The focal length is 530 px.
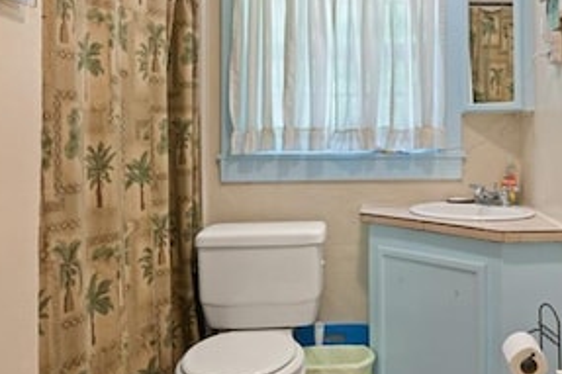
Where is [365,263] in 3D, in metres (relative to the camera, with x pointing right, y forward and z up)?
(0.38, 2.29, -0.33)

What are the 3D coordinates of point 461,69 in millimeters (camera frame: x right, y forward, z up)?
(770, 2138, 504)

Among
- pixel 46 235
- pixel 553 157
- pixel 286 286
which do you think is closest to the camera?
pixel 46 235

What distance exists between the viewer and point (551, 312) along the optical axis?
1.57 meters

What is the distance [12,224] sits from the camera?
1.08 meters

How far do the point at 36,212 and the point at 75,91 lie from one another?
45cm

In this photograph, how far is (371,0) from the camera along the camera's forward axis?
217 centimetres

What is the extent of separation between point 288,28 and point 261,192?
2.35ft

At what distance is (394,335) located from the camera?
79.3 inches

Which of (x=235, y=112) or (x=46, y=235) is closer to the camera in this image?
(x=46, y=235)

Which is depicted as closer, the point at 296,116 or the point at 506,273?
the point at 506,273

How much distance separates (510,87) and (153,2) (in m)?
1.40

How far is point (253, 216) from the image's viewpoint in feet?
7.92

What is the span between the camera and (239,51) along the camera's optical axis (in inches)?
91.9

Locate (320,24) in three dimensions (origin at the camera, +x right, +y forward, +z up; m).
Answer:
(0.18, 2.23, 0.69)

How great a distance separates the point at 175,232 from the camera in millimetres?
2268

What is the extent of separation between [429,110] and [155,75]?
1.06 m

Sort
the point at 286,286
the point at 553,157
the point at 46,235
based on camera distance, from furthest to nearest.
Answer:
the point at 286,286 → the point at 553,157 → the point at 46,235

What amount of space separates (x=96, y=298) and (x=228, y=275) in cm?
62

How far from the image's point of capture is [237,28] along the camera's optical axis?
233 cm

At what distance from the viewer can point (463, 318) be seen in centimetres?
173

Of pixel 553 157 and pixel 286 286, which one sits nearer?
pixel 553 157

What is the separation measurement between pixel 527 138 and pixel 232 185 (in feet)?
4.24
